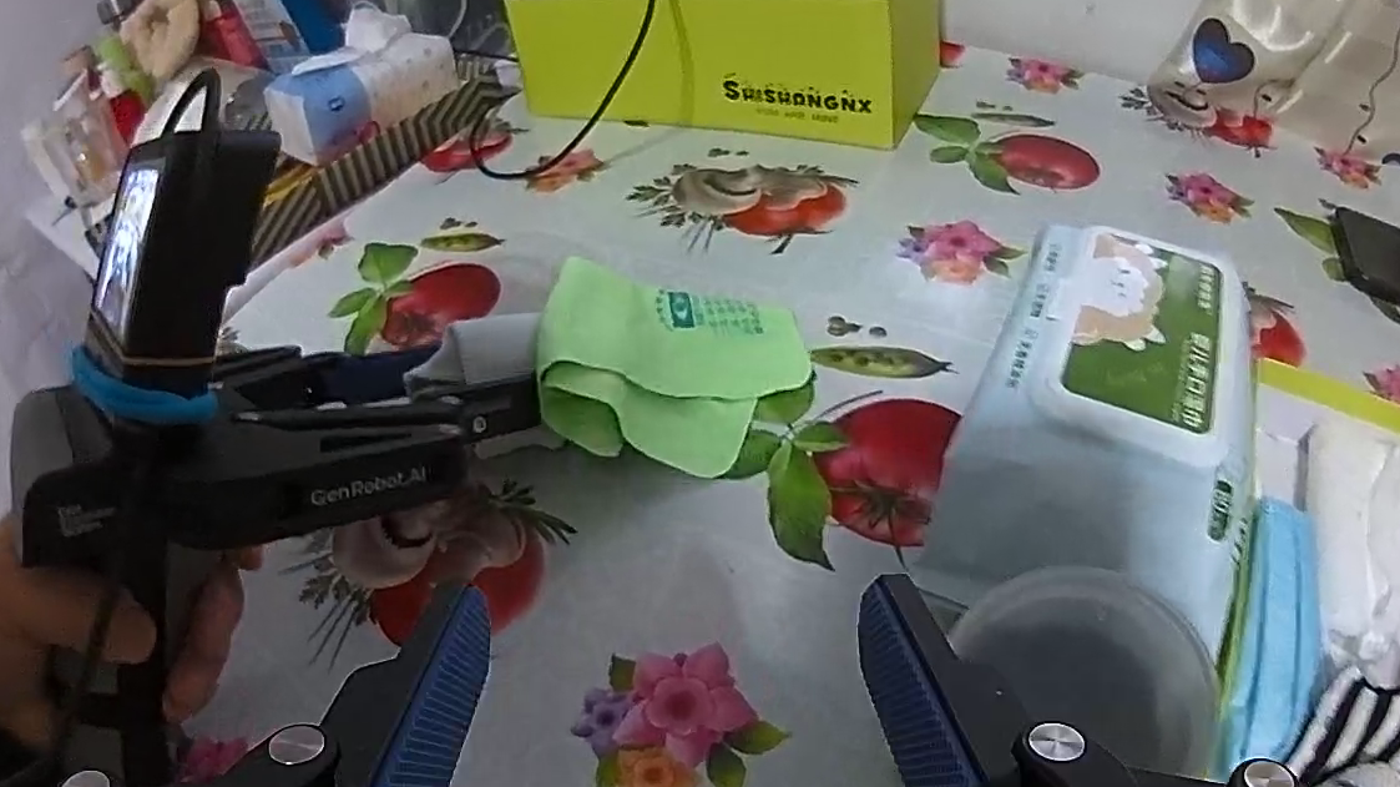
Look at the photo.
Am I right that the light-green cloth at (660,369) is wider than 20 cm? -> no
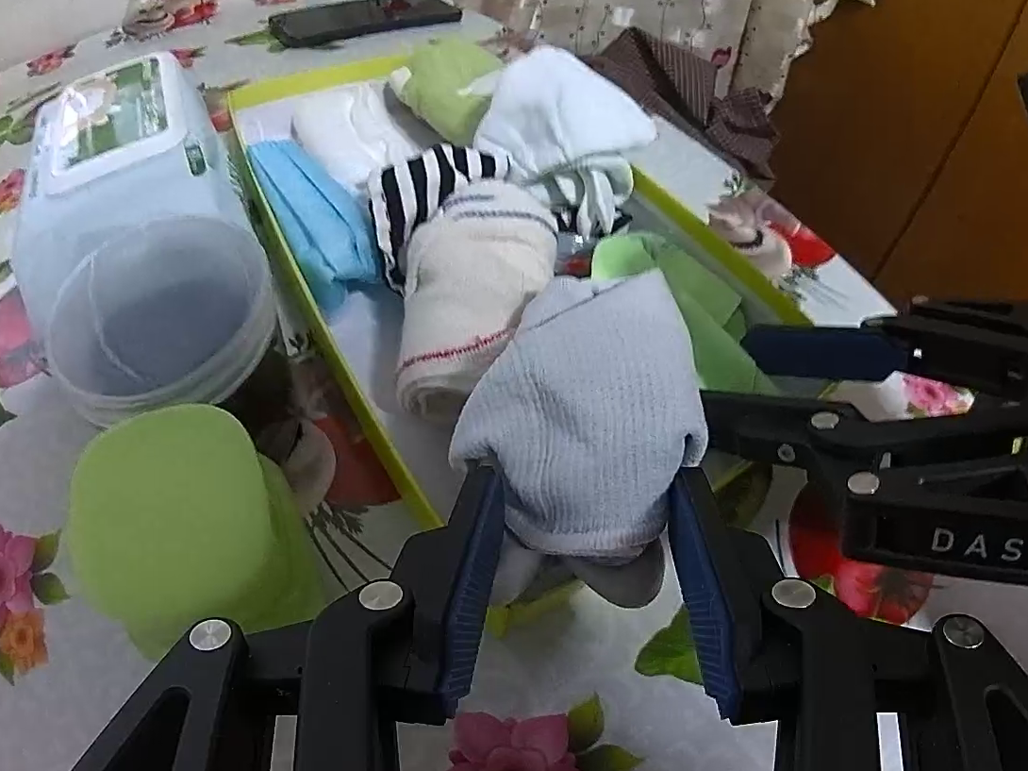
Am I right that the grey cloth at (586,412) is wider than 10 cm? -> no
